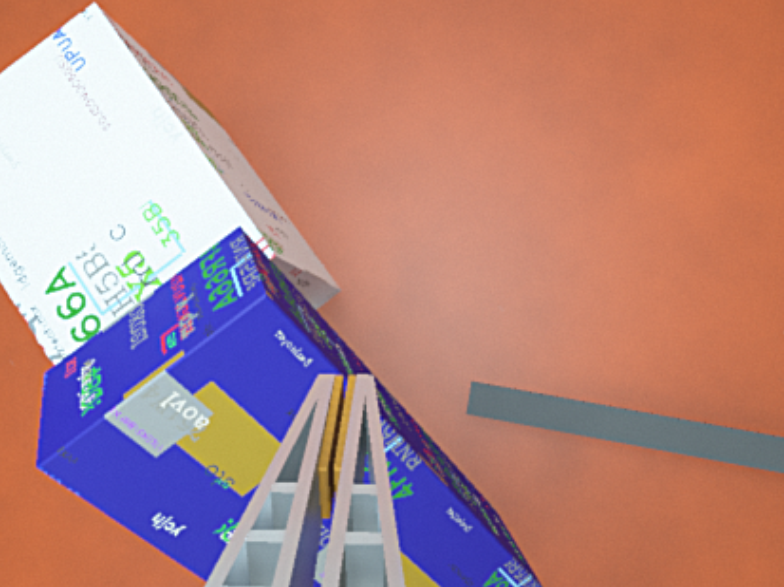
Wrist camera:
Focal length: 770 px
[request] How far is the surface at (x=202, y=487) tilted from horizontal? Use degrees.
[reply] 44
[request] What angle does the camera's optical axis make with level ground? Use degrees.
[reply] 81
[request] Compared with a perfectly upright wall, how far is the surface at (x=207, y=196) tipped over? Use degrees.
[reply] 90
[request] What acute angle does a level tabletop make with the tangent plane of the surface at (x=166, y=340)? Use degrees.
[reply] 46
